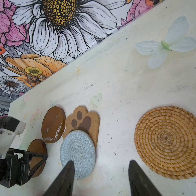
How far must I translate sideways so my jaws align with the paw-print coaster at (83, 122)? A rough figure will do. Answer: 4 cm left.
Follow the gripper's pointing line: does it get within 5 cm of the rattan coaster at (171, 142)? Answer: No.
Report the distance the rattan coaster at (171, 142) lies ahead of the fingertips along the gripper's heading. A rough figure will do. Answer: Approx. 7 cm.
